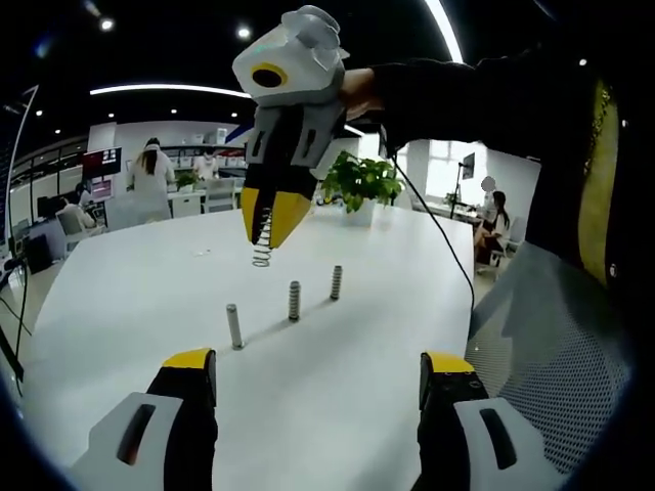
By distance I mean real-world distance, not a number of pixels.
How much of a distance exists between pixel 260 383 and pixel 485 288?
9.505ft

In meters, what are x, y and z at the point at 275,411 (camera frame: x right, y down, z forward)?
(-0.042, 0.142, 0.155)

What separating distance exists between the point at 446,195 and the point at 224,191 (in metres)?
3.81

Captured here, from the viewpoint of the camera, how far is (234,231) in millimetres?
721

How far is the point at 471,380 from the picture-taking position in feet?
0.22

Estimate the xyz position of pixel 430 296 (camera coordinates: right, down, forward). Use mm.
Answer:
(209, 81, 379)

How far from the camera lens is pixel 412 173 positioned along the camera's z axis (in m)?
4.74

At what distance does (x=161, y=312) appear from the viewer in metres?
0.26

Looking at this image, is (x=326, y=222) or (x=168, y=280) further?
(x=326, y=222)

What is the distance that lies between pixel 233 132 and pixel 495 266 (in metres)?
6.57

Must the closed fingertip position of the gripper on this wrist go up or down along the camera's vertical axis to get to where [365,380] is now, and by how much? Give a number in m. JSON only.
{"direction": "down", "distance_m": 0.075}

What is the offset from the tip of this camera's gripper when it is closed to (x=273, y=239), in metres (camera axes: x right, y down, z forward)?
(-0.042, -0.070, 0.052)

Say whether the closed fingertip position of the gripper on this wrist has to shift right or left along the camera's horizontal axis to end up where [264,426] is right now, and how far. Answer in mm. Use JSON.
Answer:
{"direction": "left", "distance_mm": 54}

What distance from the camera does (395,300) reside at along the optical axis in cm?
36.2

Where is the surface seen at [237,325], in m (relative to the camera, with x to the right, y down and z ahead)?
(-0.092, 0.078, 0.215)

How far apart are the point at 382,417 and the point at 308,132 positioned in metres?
0.26

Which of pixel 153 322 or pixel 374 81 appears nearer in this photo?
pixel 374 81

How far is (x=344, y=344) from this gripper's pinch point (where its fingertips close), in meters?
0.15

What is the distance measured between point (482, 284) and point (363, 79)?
9.760ft

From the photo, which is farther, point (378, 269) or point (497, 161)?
point (497, 161)

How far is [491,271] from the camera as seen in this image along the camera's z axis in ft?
8.61

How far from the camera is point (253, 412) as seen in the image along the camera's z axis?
5.88 inches

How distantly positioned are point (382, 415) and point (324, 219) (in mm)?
942

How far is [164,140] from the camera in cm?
356.5

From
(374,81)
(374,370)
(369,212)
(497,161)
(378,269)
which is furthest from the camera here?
(497,161)

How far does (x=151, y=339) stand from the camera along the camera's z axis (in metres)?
0.20

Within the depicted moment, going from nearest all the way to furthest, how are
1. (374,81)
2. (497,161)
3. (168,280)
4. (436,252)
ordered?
1. (374,81)
2. (168,280)
3. (436,252)
4. (497,161)
